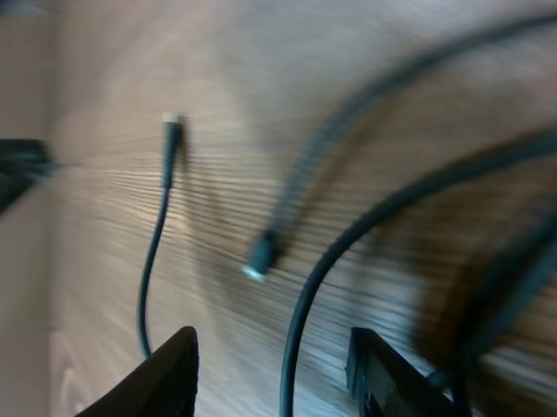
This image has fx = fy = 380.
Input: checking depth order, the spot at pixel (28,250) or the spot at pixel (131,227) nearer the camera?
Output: the spot at pixel (131,227)
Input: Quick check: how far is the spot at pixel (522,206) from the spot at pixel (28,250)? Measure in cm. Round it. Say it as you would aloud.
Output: sixty-four centimetres
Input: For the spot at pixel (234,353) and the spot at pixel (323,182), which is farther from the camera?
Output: the spot at pixel (234,353)
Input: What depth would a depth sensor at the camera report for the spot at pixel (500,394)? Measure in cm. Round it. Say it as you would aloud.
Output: eight centimetres
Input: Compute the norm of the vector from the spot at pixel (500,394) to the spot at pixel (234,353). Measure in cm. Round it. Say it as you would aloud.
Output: eleven centimetres
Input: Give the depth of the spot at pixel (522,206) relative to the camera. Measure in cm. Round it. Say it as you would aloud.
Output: eight centimetres
